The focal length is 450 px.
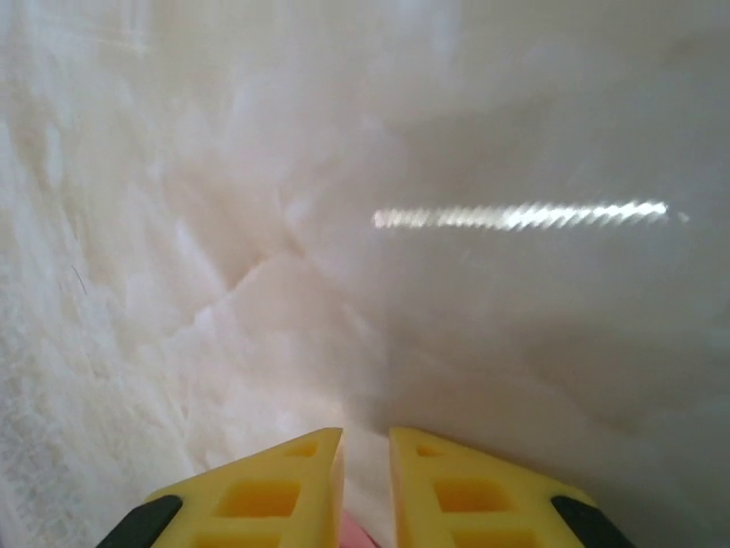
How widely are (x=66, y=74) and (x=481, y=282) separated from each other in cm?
14.3

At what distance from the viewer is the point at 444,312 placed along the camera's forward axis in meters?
0.077

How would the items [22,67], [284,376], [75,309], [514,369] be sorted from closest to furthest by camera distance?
[514,369] < [284,376] < [22,67] < [75,309]

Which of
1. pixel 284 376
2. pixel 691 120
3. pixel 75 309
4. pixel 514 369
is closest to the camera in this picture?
pixel 691 120

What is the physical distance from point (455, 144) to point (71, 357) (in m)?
0.210

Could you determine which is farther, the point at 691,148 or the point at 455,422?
the point at 455,422

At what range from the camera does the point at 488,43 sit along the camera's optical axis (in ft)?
0.201

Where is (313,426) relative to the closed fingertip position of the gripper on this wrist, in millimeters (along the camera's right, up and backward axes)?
(-13, 0, -14)

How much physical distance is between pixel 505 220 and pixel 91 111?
12.9 cm

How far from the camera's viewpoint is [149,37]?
0.348ft

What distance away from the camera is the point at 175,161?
0.371 feet

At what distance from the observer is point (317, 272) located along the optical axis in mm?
93

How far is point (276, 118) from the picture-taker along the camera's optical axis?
8.8 centimetres

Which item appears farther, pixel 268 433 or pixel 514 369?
pixel 268 433

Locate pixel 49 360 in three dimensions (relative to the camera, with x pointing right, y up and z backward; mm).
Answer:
(-162, -42, -227)

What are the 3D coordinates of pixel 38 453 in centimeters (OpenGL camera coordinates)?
(-22.5, -12.0, -30.5)

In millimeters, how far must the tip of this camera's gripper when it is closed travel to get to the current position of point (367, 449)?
5

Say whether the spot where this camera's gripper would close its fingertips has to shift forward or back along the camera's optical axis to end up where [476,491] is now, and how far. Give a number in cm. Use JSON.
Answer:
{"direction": "back", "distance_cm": 2.3}

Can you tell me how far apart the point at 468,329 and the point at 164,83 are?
0.301 ft

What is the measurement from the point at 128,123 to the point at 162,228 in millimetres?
30

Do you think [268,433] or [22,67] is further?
[22,67]

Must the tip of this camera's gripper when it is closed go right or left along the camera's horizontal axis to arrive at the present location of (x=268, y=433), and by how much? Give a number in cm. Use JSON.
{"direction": "left", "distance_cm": 2.7}

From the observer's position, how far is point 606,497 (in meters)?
0.068

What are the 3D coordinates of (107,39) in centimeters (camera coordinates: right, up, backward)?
(-6.8, 6.3, -11.8)

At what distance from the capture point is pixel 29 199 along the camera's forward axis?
0.603 ft

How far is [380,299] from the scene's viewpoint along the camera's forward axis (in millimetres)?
85
